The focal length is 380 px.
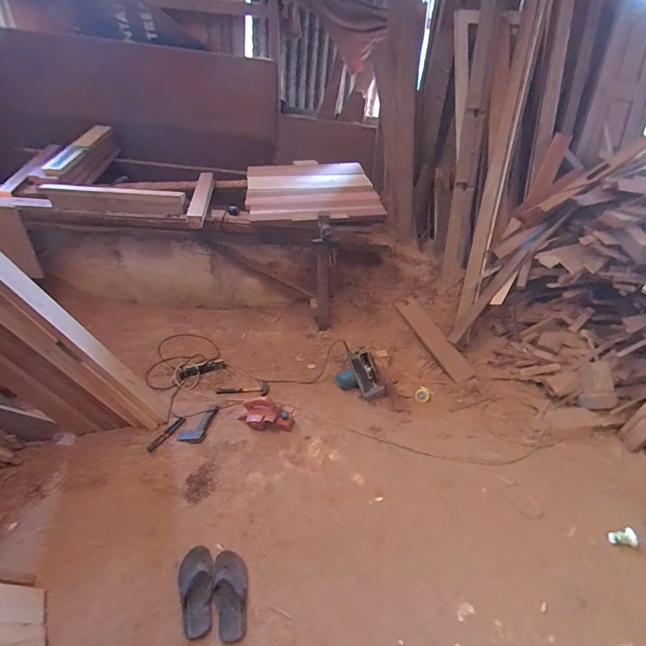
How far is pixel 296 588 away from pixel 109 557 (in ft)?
2.295

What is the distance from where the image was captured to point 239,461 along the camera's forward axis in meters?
1.766

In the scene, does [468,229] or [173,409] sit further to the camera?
[468,229]

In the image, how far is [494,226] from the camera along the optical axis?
2.414 m

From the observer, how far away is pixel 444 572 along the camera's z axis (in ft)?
4.630

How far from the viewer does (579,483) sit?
1.803 metres

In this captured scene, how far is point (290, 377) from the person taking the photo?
2.210 metres

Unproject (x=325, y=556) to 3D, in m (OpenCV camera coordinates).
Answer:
(0.009, 0.882, 1.417)

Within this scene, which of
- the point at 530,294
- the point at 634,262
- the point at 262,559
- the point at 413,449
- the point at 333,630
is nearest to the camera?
the point at 333,630

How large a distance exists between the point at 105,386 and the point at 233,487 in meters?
0.728

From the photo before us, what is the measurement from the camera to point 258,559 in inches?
56.14

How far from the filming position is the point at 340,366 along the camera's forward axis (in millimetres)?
2208

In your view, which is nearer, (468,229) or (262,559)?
(262,559)

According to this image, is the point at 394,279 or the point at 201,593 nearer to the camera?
the point at 201,593

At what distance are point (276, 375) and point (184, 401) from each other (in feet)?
1.704

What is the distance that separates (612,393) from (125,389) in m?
2.474

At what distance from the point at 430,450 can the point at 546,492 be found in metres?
0.552

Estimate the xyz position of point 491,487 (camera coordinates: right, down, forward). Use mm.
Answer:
(780, 761, 1729)

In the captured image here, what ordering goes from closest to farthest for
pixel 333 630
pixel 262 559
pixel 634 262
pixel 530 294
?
pixel 333 630 < pixel 262 559 < pixel 634 262 < pixel 530 294

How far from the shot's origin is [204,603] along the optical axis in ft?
4.202

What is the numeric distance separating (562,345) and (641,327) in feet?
1.286

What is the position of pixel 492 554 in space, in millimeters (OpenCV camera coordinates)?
(677, 928, 1489)

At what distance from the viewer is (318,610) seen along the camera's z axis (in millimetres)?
1312
